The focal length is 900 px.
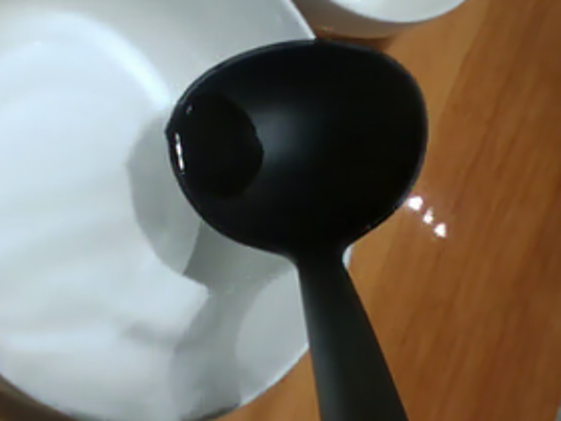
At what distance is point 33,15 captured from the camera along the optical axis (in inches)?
13.86

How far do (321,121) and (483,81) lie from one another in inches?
11.75

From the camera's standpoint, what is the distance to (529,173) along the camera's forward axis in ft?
1.890

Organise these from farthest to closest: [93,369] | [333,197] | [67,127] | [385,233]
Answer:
1. [385,233]
2. [67,127]
3. [93,369]
4. [333,197]

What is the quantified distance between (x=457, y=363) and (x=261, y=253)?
0.182m

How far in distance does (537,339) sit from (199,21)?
0.310 meters

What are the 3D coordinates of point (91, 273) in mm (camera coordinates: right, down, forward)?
(-79, 26, 371)

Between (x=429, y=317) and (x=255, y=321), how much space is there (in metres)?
0.171

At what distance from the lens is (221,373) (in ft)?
1.122

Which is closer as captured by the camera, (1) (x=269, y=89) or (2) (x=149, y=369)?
(1) (x=269, y=89)

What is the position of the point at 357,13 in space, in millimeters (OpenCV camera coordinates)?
(32, -82, 385)

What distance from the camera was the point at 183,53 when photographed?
0.385 meters

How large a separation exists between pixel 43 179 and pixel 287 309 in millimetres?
112

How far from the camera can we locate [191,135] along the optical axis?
0.291m

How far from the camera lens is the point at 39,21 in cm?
35.7

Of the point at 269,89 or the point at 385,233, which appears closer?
the point at 269,89

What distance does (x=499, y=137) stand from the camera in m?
0.562

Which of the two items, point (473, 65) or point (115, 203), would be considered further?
point (473, 65)

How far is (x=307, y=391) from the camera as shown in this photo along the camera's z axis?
0.446 metres

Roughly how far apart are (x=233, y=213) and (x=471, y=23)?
324 mm

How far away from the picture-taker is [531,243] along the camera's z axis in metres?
0.569

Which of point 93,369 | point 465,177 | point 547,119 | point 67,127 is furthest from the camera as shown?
point 547,119

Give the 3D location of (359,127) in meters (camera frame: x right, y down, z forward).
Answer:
(0.024, -0.026, 0.285)
